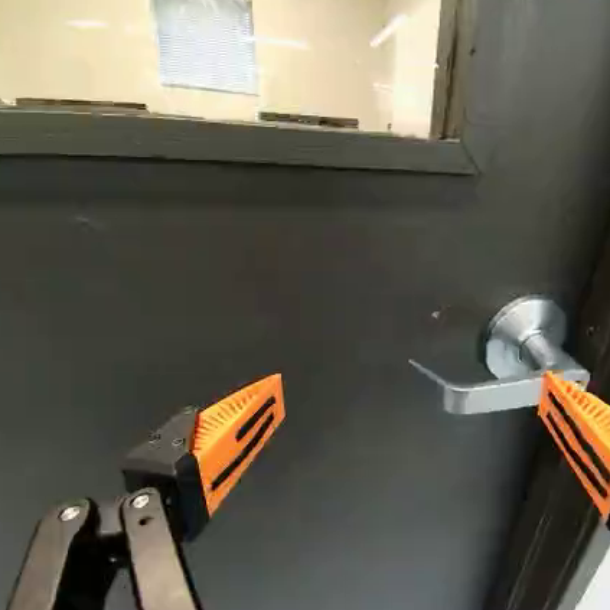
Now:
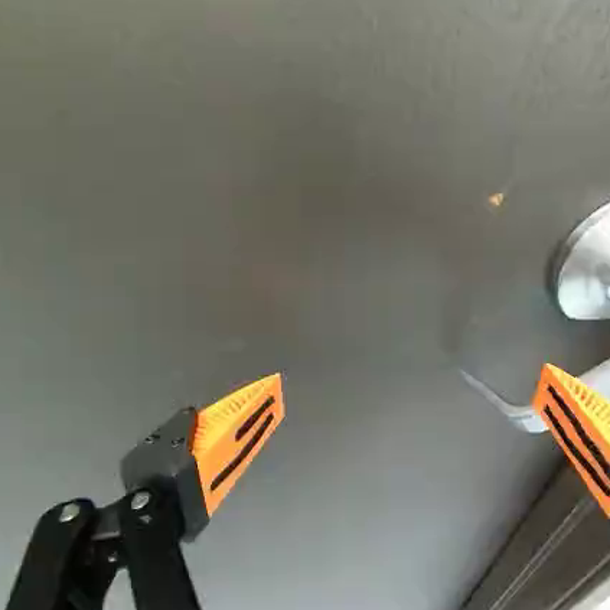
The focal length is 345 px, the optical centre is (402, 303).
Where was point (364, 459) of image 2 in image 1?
[368, 499]
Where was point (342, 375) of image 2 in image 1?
[348, 435]
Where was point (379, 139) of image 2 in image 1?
[364, 290]
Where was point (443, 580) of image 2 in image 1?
[446, 609]
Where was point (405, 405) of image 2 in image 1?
[395, 452]
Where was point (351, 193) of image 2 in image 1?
[348, 321]
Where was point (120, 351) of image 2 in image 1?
hidden
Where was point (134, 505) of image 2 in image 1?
on the gripper
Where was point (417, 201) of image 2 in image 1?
[389, 319]
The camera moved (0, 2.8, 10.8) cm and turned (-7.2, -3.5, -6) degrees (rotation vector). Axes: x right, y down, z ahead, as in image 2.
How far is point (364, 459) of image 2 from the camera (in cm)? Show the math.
Match in image 1: (368, 499)
Lens distortion: small
Corrected for the turn = (368, 499) rotated by (7.2, 3.5, 6) degrees = (374, 441)
Shift in y = 441 - 459 = -18 px
Pixels from centre = 441 - 303 = 138 px
Depth = (focal length × move down - pixels from centre × move ahead) / shift = (345 × 2.8 - 138 × 10.8) / (-18) = (966 - 1490.4) / (-18) = -524.4 / (-18) = 29.1 cm
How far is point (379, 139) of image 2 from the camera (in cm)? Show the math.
Match in image 1: (364, 290)
Lens distortion: small
Corrected for the turn = (364, 290) rotated by (7.2, 3.5, 6) degrees = (389, 244)
Shift in y = 244 - 139 = 105 px
Pixels from centre = 244 - 303 = -59 px
Depth = (focal length × move down - pixels from centre × move ahead) / shift = (345 × 2.8 - (-59) × 10.8) / 105 = (966 - (-637.2)) / 105 = 1603.2 / 105 = 15.3 cm
